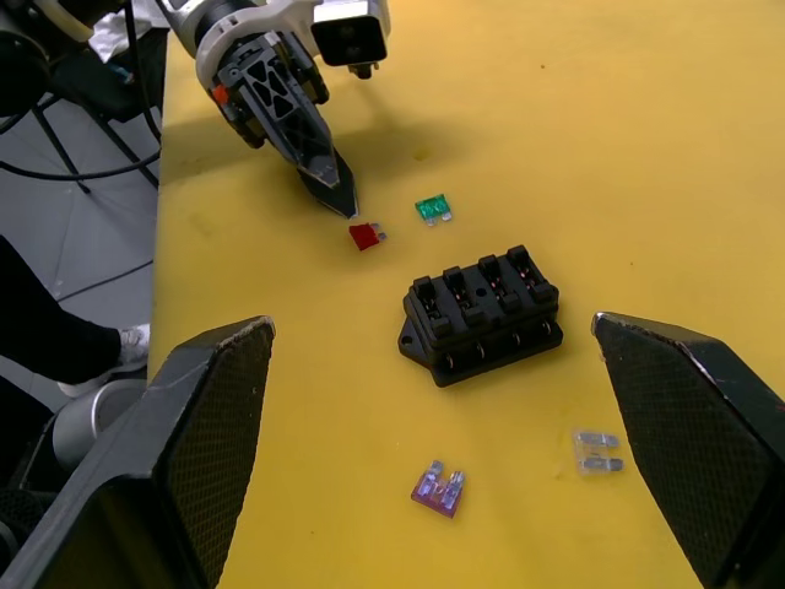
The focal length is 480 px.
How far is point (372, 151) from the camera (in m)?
0.330
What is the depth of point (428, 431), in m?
0.212
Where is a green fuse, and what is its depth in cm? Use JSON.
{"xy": [434, 207], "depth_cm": 29.0}
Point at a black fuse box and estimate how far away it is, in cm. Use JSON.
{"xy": [481, 318], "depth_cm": 20.7}
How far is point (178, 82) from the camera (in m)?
0.429
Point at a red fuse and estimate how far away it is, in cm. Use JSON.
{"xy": [366, 233], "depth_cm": 28.3}
